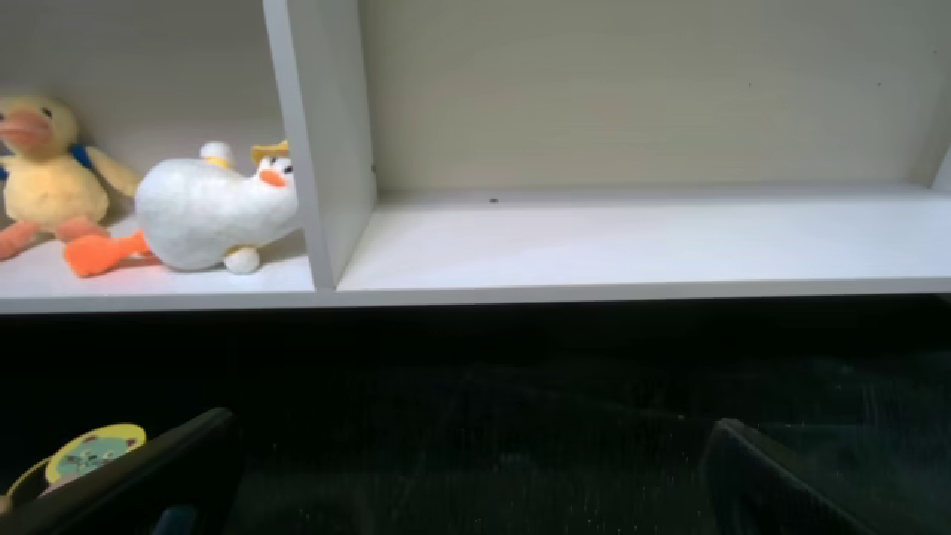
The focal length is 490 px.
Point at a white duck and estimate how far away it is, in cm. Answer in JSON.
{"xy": [223, 208], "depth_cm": 32.0}
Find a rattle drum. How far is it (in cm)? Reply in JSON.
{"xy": [75, 455], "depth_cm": 30.3}
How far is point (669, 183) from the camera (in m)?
0.484
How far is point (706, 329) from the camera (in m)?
0.399
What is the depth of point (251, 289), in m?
0.321
